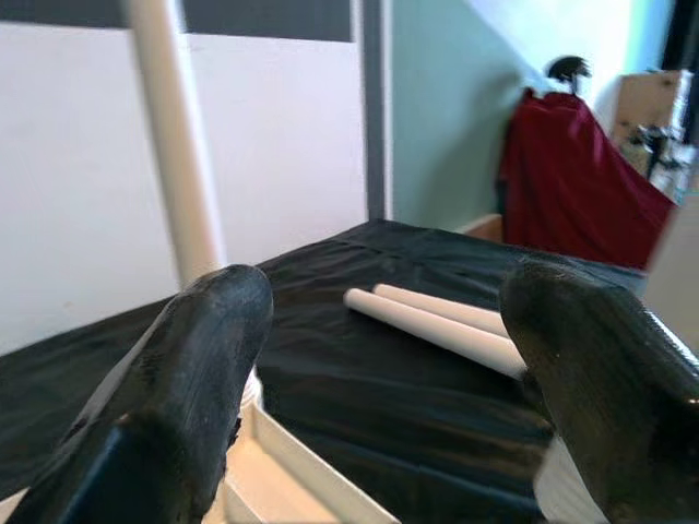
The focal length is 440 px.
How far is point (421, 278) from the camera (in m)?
0.666
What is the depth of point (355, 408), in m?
0.374
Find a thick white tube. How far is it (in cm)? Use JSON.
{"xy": [486, 348], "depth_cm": 42.9}
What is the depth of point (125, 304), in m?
0.566
